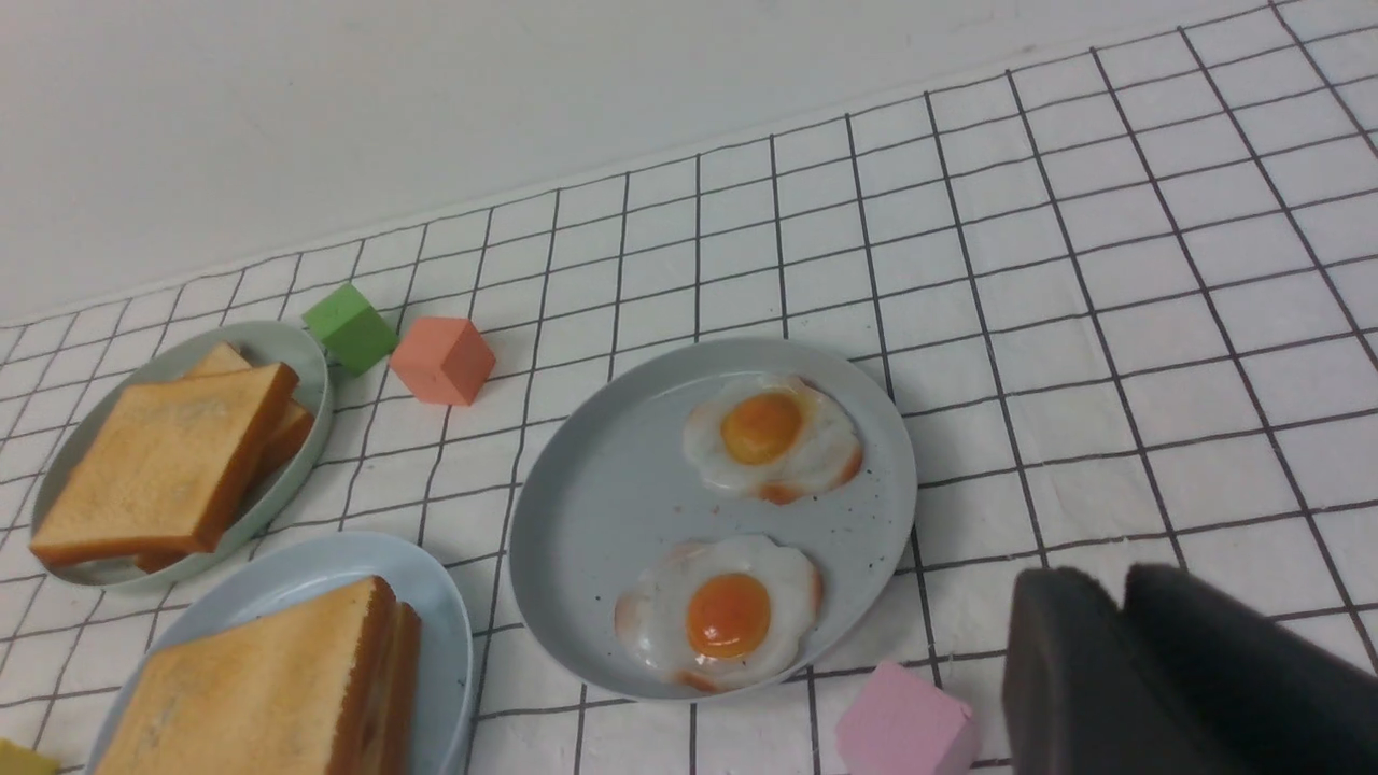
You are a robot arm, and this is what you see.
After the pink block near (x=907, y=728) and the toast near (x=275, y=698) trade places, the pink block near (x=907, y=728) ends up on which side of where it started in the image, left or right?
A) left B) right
A)
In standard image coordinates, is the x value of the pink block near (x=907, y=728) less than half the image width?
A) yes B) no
B)
